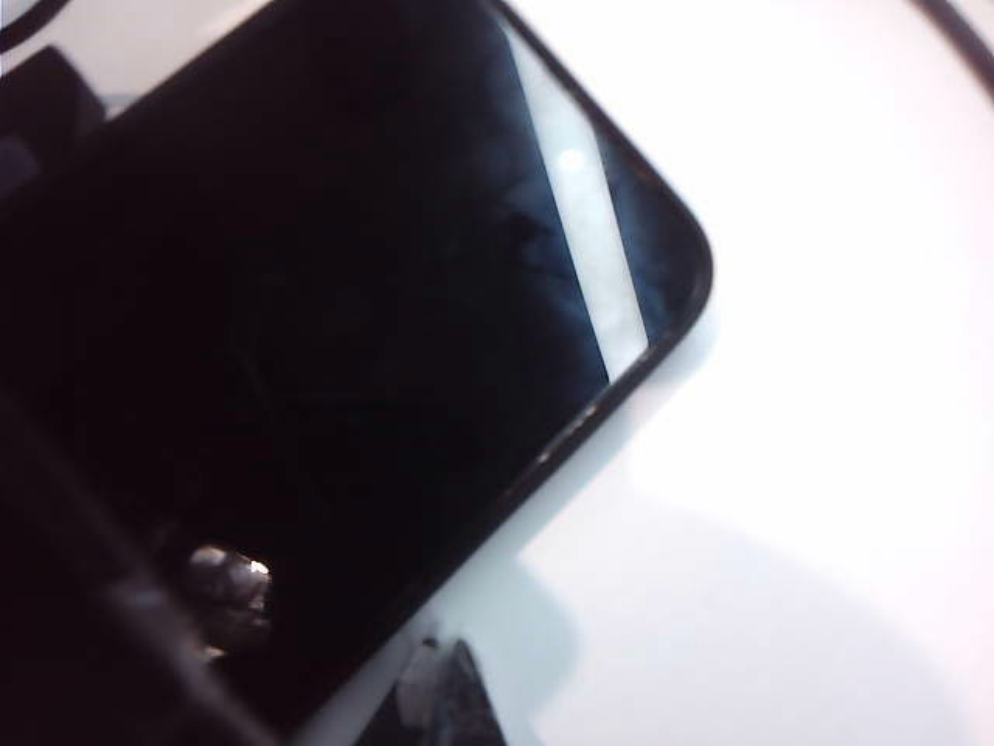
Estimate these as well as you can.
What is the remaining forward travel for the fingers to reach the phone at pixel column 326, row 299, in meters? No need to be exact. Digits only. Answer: 0.05
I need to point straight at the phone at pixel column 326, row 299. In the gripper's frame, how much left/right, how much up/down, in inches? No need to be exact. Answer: 1 left; 1 up
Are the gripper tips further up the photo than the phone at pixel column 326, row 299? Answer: no
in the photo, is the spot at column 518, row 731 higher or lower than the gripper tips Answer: lower
